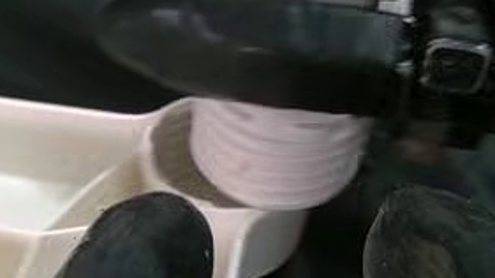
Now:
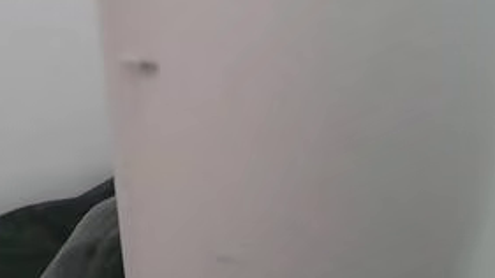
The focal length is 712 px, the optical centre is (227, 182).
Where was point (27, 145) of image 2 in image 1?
out of view
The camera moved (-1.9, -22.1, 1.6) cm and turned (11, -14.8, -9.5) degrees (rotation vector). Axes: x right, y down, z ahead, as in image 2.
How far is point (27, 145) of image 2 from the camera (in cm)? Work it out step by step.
In image 1: out of view, so can't triangulate
Depth ≈ 52.8 cm
